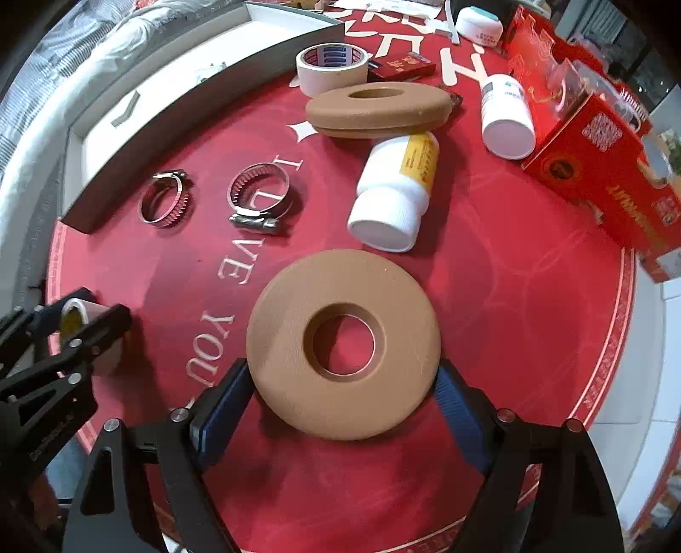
### Could you check if point (434, 374) is closer to the camera than 50 millimetres? Write 1 for yes and 0 for no.
0

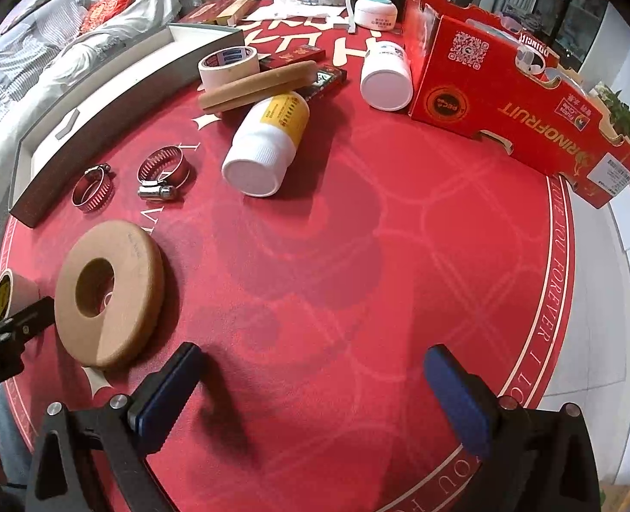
### Could you check if point (237, 115) is closer to the camera than 83 millimetres? Write 1 for yes and 0 for no.
0

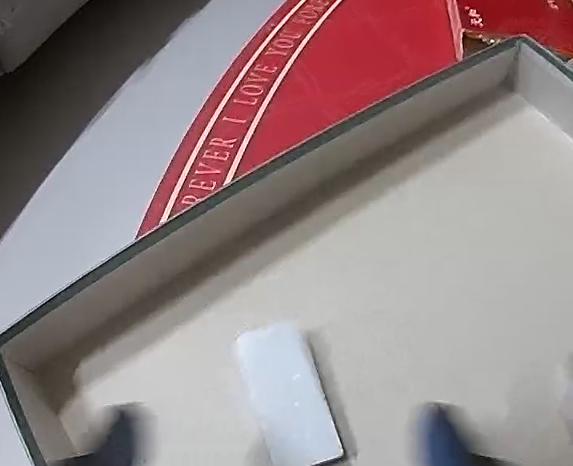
### Could you check if point (282, 147) is closer to the camera than 100 millimetres? Write 1 for yes and 0 for no.
0

